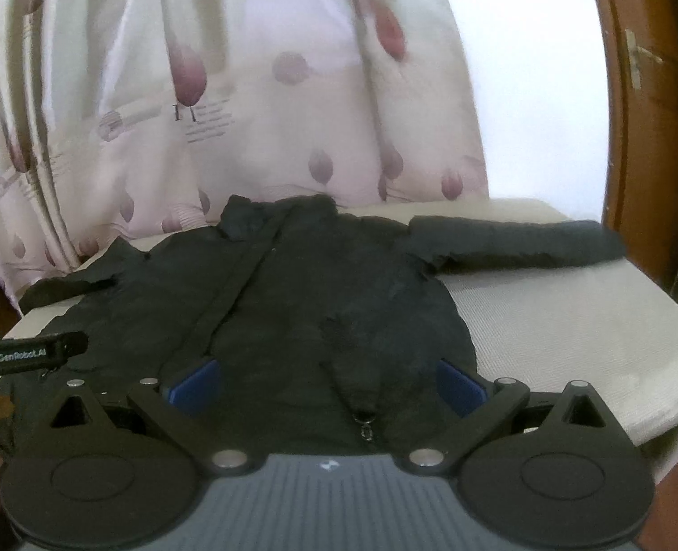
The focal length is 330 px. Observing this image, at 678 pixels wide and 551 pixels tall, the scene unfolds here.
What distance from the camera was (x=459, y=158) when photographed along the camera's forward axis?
2.114 ft

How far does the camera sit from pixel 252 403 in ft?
0.902

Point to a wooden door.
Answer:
(646, 138)

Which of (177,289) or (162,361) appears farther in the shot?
(177,289)

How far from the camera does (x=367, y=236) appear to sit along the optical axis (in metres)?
0.527

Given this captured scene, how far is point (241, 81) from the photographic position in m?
0.574

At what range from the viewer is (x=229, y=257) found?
0.565 m

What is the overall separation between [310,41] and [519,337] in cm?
64.0

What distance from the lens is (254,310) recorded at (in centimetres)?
40.4

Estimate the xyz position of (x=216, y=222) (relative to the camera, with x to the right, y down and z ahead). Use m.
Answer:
(-0.290, -0.126, 0.741)

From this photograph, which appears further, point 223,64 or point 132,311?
point 223,64

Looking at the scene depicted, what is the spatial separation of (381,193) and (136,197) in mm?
617

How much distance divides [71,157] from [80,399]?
881 millimetres

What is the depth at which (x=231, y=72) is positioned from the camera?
1.829 ft

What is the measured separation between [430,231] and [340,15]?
483mm

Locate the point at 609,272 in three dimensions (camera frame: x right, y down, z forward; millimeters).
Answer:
(400, -6, 369)

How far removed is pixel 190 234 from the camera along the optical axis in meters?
0.671

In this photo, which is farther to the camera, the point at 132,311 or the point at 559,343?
the point at 132,311
